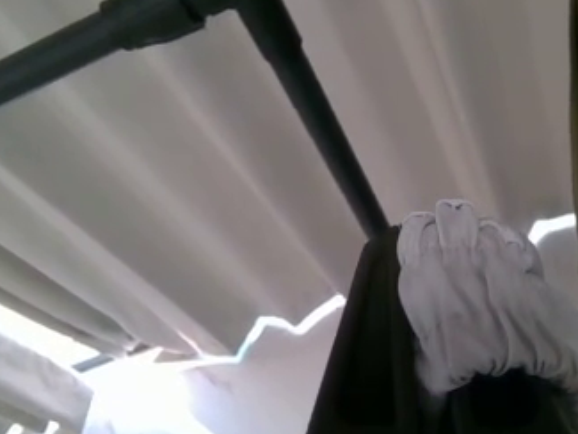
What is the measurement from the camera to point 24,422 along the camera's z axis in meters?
1.725

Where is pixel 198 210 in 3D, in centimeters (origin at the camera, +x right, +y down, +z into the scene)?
(-19.1, -1.0, 129.3)

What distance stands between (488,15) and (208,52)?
1.621ft

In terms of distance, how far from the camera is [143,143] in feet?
3.820

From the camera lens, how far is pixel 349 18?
102.6 centimetres

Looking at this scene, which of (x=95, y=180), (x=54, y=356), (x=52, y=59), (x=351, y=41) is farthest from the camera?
(x=54, y=356)

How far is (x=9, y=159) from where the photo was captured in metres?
1.149

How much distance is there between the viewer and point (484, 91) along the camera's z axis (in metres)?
1.109

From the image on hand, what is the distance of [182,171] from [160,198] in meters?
0.091

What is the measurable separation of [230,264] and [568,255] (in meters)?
0.818

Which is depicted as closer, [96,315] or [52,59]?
[52,59]

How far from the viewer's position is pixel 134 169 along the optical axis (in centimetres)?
121.3

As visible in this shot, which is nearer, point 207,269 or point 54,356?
point 207,269

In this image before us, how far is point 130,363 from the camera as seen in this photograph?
1.774m

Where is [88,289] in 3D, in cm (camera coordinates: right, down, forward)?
(-48.7, 18.1, 147.7)

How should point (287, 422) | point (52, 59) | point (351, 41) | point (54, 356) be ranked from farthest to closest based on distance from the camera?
point (54, 356), point (287, 422), point (351, 41), point (52, 59)

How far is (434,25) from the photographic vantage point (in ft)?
3.323

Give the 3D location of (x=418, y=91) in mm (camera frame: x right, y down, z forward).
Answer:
(258, -246, 1134)

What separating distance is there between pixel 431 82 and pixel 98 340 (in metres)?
1.134

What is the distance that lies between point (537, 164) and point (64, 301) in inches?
47.07

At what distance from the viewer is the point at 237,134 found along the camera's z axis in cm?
115.8

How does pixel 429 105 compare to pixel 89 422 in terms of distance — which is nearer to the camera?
pixel 429 105

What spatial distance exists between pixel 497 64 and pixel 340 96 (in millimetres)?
303
